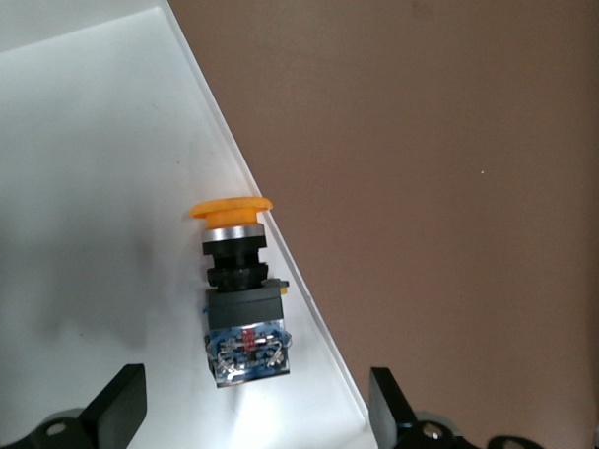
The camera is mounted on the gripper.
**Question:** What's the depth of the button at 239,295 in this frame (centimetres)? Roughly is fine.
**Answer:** 18 cm

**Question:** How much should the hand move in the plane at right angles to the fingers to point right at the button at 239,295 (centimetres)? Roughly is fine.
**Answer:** 1 cm left; 3 cm up

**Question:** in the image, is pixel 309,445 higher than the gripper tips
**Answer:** no

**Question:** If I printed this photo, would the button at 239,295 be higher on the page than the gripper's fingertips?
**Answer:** yes

